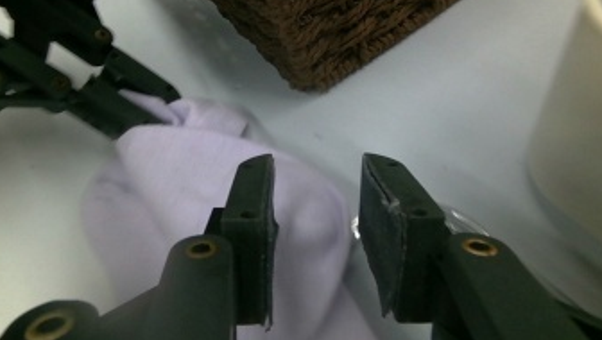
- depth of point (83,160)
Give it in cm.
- Roughly 19.6 cm.
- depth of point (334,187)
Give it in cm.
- Roughly 14.7 cm.
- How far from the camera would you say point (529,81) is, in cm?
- Roughly 16.3 cm.
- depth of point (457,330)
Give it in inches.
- Roughly 2.6 in.
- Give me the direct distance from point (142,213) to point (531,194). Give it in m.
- Roughly 0.151 m.
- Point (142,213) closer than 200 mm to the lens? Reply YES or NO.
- YES.
